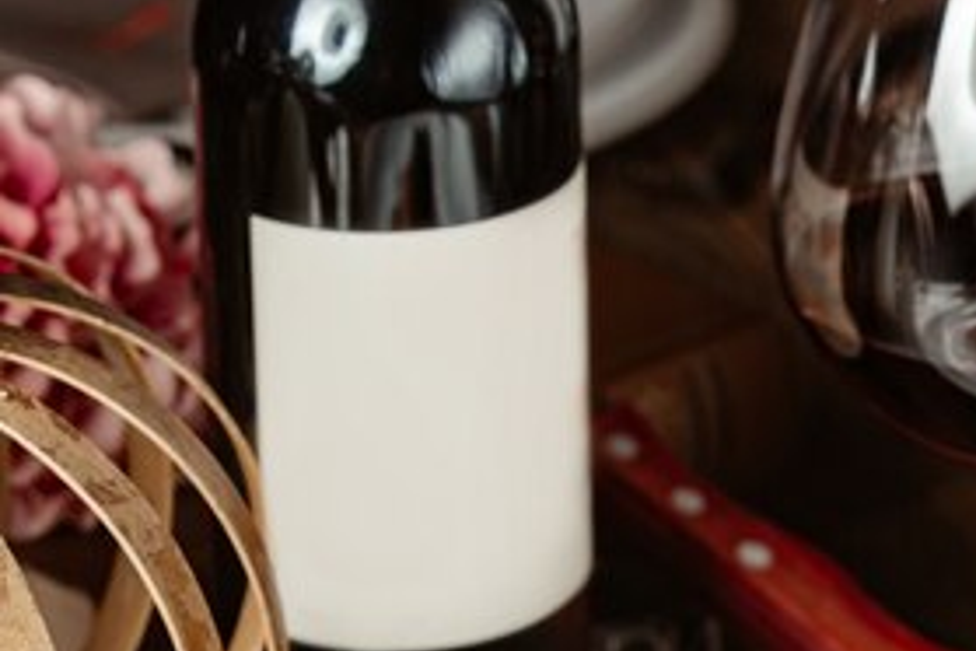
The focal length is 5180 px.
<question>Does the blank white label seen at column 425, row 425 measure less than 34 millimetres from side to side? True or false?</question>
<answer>false</answer>
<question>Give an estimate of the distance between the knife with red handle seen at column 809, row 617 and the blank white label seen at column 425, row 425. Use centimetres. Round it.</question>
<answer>That's roughly 16 centimetres.</answer>
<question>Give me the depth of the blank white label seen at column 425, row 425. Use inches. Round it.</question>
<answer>39 inches, roughly.</answer>
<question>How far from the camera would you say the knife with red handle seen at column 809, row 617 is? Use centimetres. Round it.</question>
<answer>That's 113 centimetres.</answer>
